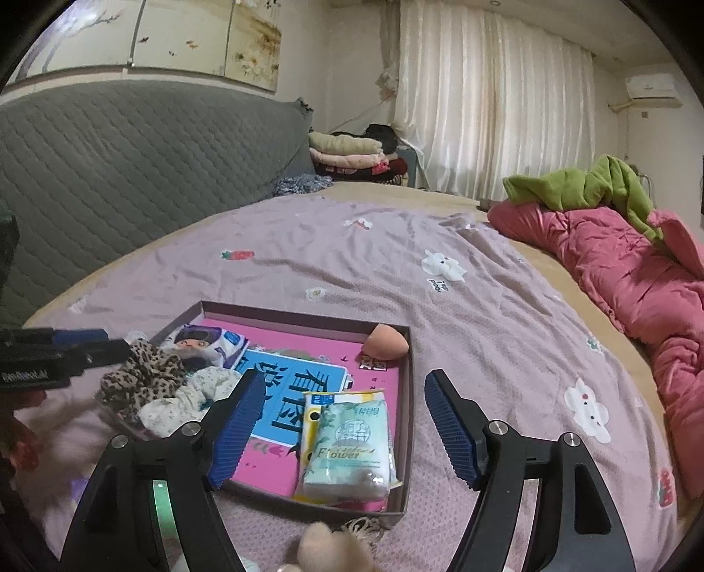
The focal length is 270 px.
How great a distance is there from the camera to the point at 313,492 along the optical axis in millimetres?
139

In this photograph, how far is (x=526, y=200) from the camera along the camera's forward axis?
0.74 meters

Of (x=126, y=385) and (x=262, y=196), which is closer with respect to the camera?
(x=126, y=385)

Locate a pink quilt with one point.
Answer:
(616,273)

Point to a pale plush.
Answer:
(325, 546)

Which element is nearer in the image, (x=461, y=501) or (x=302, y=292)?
(x=461, y=501)

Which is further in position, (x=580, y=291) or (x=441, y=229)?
(x=441, y=229)

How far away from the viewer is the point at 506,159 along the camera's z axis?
2.04 meters

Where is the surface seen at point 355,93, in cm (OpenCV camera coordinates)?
(8.0, -207.7, 213.4)

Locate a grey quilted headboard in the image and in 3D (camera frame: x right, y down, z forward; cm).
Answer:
(133, 167), at (-61.4, -38.5, 52.5)

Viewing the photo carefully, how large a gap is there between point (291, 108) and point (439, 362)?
173.5 cm

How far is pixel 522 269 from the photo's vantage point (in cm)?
51.7

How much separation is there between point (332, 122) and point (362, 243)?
236.0 cm

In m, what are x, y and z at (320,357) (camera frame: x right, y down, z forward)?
(-0.031, 0.065, 0.312)

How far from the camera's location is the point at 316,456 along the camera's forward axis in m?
0.15

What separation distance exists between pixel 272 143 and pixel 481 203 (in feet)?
3.66

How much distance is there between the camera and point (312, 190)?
1327 millimetres

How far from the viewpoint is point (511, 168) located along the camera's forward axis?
2.07 metres

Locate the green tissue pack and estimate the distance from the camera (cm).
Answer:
[352, 448], 15.6 cm

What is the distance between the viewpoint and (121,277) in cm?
43.8

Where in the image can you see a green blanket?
[580,184]

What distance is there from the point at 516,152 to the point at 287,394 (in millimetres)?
2866
